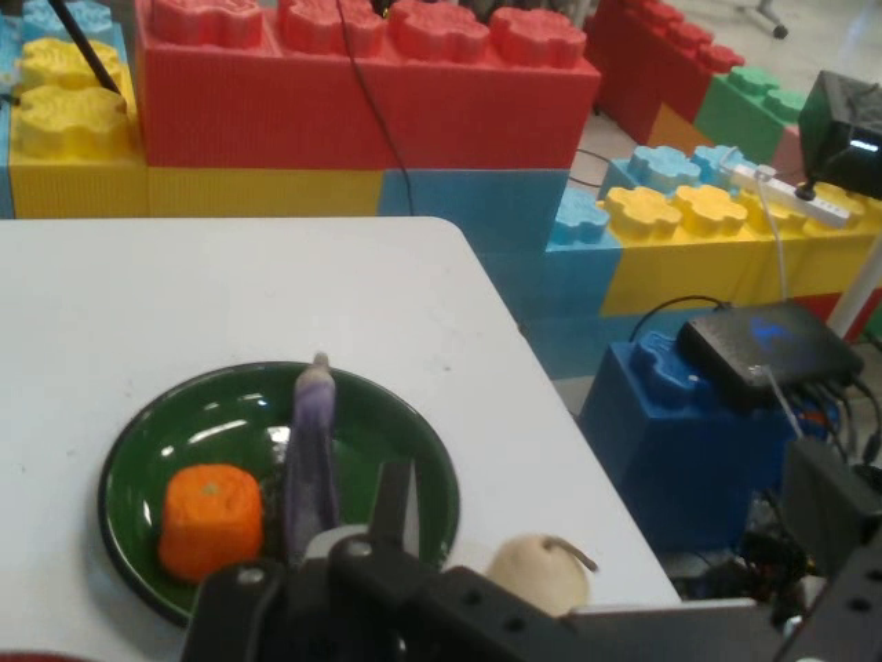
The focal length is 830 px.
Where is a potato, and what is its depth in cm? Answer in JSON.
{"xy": [534, 571], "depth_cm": 45.9}
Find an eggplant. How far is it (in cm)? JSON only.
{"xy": [313, 448], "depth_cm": 55.5}
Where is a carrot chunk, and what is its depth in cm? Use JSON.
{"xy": [210, 517], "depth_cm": 48.4}
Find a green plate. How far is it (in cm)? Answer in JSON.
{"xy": [247, 399], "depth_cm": 60.7}
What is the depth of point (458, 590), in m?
0.11
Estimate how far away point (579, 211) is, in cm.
140.3
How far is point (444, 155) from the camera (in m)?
1.16
